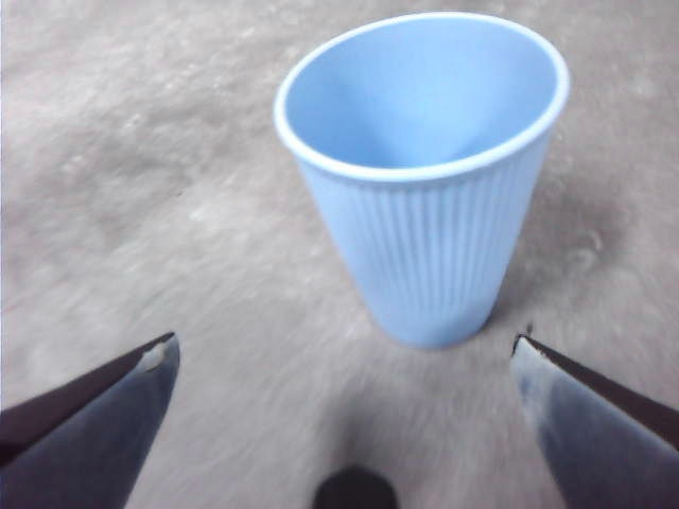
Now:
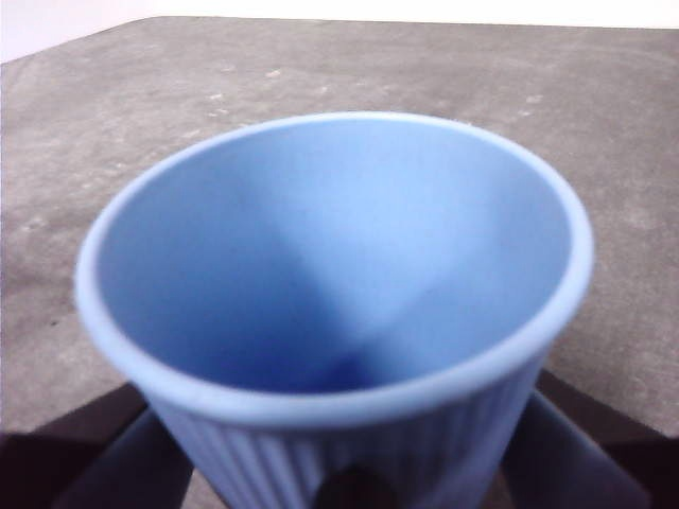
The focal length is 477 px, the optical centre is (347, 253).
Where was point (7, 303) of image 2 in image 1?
[137, 182]
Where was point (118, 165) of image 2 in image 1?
[190, 66]
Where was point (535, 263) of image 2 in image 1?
[537, 105]
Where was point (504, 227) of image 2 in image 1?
[520, 86]
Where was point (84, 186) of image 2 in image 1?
[166, 86]
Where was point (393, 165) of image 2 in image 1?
[448, 50]
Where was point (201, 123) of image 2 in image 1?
[253, 22]
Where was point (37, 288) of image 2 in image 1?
[157, 170]
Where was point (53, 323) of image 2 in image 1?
[178, 194]
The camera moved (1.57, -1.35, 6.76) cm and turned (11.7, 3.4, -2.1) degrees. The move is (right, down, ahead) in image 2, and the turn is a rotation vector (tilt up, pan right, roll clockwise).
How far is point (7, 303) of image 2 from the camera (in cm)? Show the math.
Match in image 1: (137, 182)
Lens distortion: small
Corrected for the turn = (137, 182) rotated by (-11.7, -3.4, 2.1) degrees = (106, 271)
Parallax in x = 106 - 7 = 99 px
Pixels from centre = 106 - 347 = -241 px
Depth = (focal length × move right - pixels from centre × move ahead) / parallax = (477 × 1.57 - (-241) × 6.76) / 99 = (748.89 - (-1629.16)) / 99 = 2378.05 / 99 = 24.0 cm
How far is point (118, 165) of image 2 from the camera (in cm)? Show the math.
Match in image 1: (190, 66)
Lens distortion: small
Corrected for the turn = (190, 66) rotated by (-11.7, -3.4, 2.1) degrees = (173, 163)
Parallax in x = 173 - 118 = 55 px
Pixels from centre = 173 - 347 = -174 px
Depth = (focal length × move right - pixels from centre × move ahead) / parallax = (477 × 1.57 - (-174) × 6.76) / 55 = (748.89 - (-1176.24)) / 55 = 1925.13 / 55 = 35.0 cm
